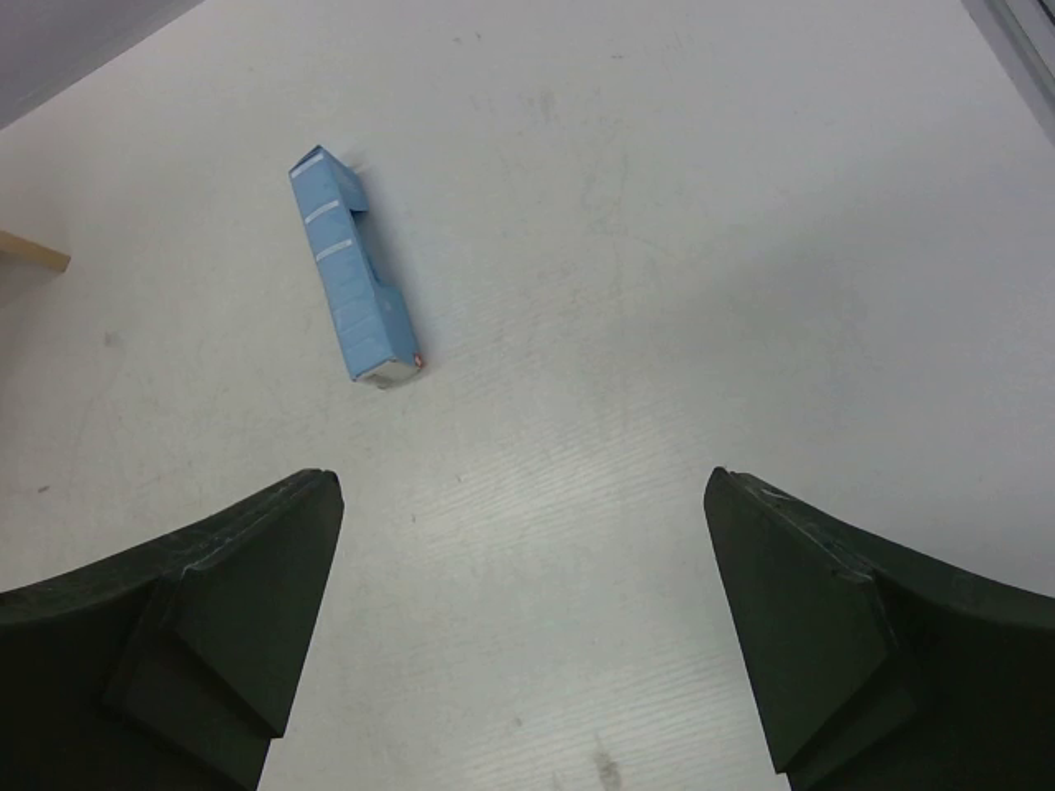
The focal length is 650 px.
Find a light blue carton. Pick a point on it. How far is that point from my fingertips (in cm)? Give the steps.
Where the fingertips would meet: pixel (511, 475), depth ~ 14.9 cm
Light blue carton: pixel (371, 322), depth ~ 39.3 cm
Ahead = object depth - fingertip depth = 39.3 - 14.9 = 24.4 cm
Right of the fingertips ~ -8.9 cm
Down from the fingertips ~ -6.2 cm
Total distance = sqrt(ahead**2 + right**2 + down**2) = sqrt(24.4**2 + (-8.9)**2 + (-6.2)**2) = 26.7 cm
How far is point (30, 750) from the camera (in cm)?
6.2
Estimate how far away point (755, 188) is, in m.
0.373
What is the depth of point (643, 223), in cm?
39.0
